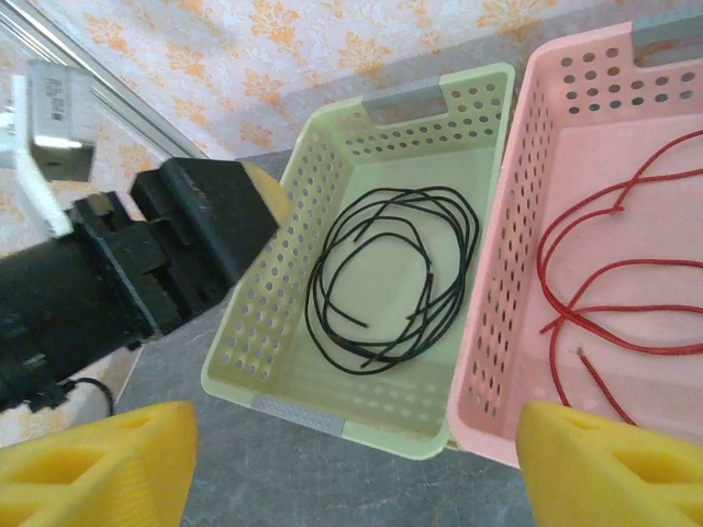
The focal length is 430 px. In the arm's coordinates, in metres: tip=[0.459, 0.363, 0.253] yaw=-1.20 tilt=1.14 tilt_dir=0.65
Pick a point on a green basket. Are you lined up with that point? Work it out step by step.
Green basket: pixel (359, 145)
Spot straight below the gripper: (554, 506)
Offset right in the image ~ -0.105 m
Offset up in the image ~ 0.340 m
Image right, in the arm's axes = (cos(yaw), sin(yaw)) = (cos(-1.20), sin(-1.20)) = (0.362, -0.932)
Image up, in the arm's axes = (-sin(yaw), cos(yaw)) = (0.932, 0.362)
Move = offset right * image right + offset up * image up = -0.105 * (0.362, -0.932) + 0.340 * (0.932, 0.362) = (0.279, 0.221) m
Target = tip + move = (0.459, 0.363) + (0.279, 0.221) = (0.738, 0.584) m
Length of the move = sqrt(0.279**2 + 0.221**2) = 0.356 m
Lined up (within 0.02 m)? 0.356 >= 0.02, so no
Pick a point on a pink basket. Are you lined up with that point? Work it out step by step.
Pink basket: pixel (594, 112)
Spot straight below the gripper: (554, 506)
Offset right in the image ~ 0.105 m
Offset up in the image ~ 0.271 m
Image right, in the arm's axes = (cos(yaw), sin(yaw)) = (cos(-1.20), sin(-1.20)) = (0.362, -0.932)
Image up, in the arm's axes = (-sin(yaw), cos(yaw)) = (0.932, 0.362)
Move = offset right * image right + offset up * image up = 0.105 * (0.362, -0.932) + 0.271 * (0.932, 0.362) = (0.291, 0.000) m
Target = tip + move = (0.459, 0.363) + (0.291, 0.000) = (0.750, 0.363) m
Length of the move = sqrt(0.291**2 + 0.000**2) = 0.291 m
Lined up (within 0.02 m)? 0.291 >= 0.02, so no
